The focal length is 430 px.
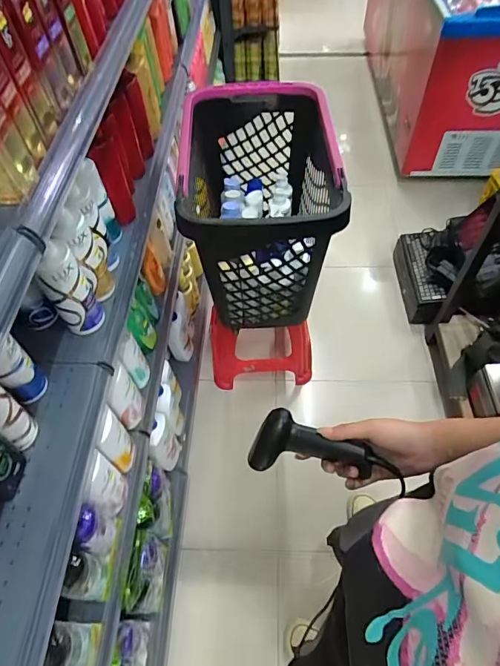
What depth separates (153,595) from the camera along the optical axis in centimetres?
108.7

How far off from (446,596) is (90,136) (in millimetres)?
859

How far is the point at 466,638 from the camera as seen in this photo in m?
0.244

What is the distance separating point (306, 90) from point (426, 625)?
1.209 metres

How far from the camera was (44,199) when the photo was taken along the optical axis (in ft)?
2.191

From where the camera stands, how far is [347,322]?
1.761m

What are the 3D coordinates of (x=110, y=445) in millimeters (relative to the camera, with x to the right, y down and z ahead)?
(-298, 240, 924)

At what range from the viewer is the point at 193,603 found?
1.164 m

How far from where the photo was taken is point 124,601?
36.87 inches

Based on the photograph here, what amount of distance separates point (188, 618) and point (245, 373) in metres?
0.754

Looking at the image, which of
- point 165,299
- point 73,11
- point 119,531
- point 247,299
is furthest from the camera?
point 165,299

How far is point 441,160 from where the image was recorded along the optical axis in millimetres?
2210

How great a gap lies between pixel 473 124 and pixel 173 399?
1942 mm

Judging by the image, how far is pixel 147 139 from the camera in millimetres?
1039

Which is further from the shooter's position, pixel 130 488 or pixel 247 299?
pixel 247 299

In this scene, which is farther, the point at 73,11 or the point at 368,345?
the point at 368,345

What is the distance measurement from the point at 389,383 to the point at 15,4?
1532 millimetres

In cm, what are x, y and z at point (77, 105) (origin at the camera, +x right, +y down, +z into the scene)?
(-28.8, -37.9, 72.3)

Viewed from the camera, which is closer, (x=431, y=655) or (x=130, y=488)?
(x=431, y=655)

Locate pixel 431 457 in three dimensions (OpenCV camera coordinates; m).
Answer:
(0.211, 0.145, 0.505)

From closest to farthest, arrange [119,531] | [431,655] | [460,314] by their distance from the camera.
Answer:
[431,655] → [119,531] → [460,314]

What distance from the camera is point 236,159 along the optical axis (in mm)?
1310

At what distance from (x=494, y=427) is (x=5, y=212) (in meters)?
0.644
